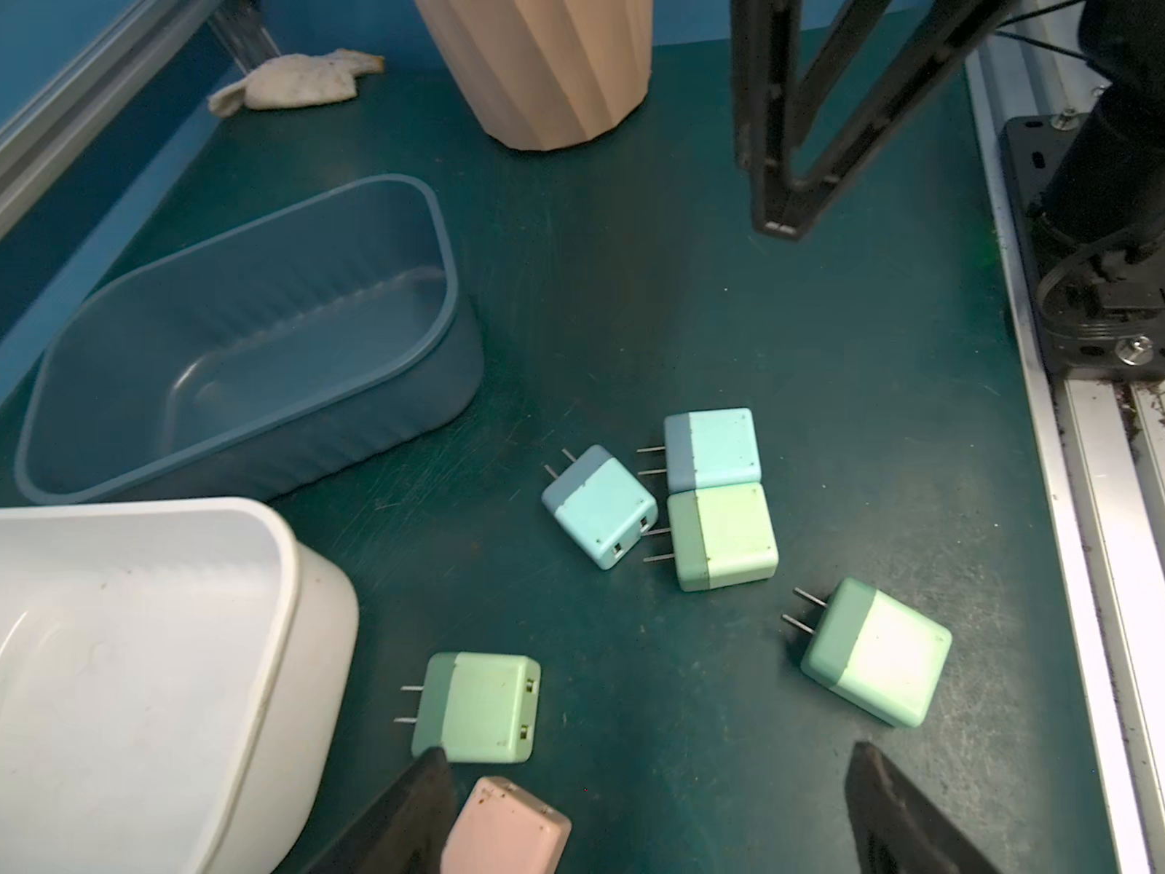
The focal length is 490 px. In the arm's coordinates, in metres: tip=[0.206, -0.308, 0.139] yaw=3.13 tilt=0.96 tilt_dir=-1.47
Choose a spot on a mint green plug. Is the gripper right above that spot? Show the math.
Mint green plug: pixel (480, 690)
Going straight down, the gripper lands at: (696, 742)
Gap right in the picture ≈ -0.088 m
Gap up in the picture ≈ 0.019 m
Picture right, in the arm's axes = (cos(yaw), sin(yaw)) = (cos(3.13), sin(3.13)) = (-1.000, 0.012)
Picture up, in the arm's axes = (-sin(yaw), cos(yaw)) = (-0.012, -1.000)
Move = gap right * picture right + gap up * picture up = -0.088 * (-1.000, 0.012) + 0.019 * (-0.012, -1.000) = (0.088, -0.020) m
New position = tip + move = (0.206, -0.308) + (0.088, -0.020) = (0.294, -0.328) m
Length of the move = sqrt(0.088^2 + (-0.020)^2) = 0.090 m
Lined up (within 0.02 m)? 0.090 >= 0.02, so no
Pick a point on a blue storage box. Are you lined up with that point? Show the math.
Blue storage box: pixel (286, 347)
Going straight down, the gripper lands at: (696, 742)
Gap right in the picture ≈ -0.274 m
Gap up in the picture ≈ 0.228 m
Picture right, in the arm's axes = (cos(yaw), sin(yaw)) = (cos(3.13), sin(3.13)) = (-1.000, 0.012)
Picture up, in the arm's axes = (-sin(yaw), cos(yaw)) = (-0.012, -1.000)
Move = gap right * picture right + gap up * picture up = -0.274 * (-1.000, 0.012) + 0.228 * (-0.012, -1.000) = (0.271, -0.231) m
New position = tip + move = (0.206, -0.308) + (0.271, -0.231) = (0.477, -0.539) m
Length of the move = sqrt(0.271^2 + (-0.231)^2) = 0.356 m
Lined up (within 0.02 m)? 0.356 >= 0.02, so no
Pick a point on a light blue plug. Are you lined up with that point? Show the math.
Light blue plug: pixel (601, 505)
Going straight down, the gripper lands at: (696, 742)
Gap right in the picture ≈ -0.039 m
Gap up in the picture ≈ 0.094 m
Picture right, in the arm's axes = (cos(yaw), sin(yaw)) = (cos(3.13), sin(3.13)) = (-1.000, 0.012)
Picture up, in the arm's axes = (-sin(yaw), cos(yaw)) = (-0.012, -1.000)
Move = gap right * picture right + gap up * picture up = -0.039 * (-1.000, 0.012) + 0.094 * (-0.012, -1.000) = (0.038, -0.094) m
New position = tip + move = (0.206, -0.308) + (0.038, -0.094) = (0.244, -0.402) m
Length of the move = sqrt(0.038^2 + (-0.094)^2) = 0.101 m
Lined up (within 0.02 m)? 0.101 >= 0.02, so no
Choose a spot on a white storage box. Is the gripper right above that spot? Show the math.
White storage box: pixel (159, 626)
Going straight down, the gripper lands at: (696, 742)
Gap right in the picture ≈ -0.287 m
Gap up in the picture ≈ 0.053 m
Picture right, in the arm's axes = (cos(yaw), sin(yaw)) = (cos(3.13), sin(3.13)) = (-1.000, 0.012)
Picture up, in the arm's axes = (-sin(yaw), cos(yaw)) = (-0.012, -1.000)
Move = gap right * picture right + gap up * picture up = -0.287 * (-1.000, 0.012) + 0.053 * (-0.012, -1.000) = (0.286, -0.056) m
New position = tip + move = (0.206, -0.308) + (0.286, -0.056) = (0.492, -0.364) m
Length of the move = sqrt(0.286^2 + (-0.056)^2) = 0.291 m
Lined up (within 0.02 m)? 0.291 >= 0.02, so no
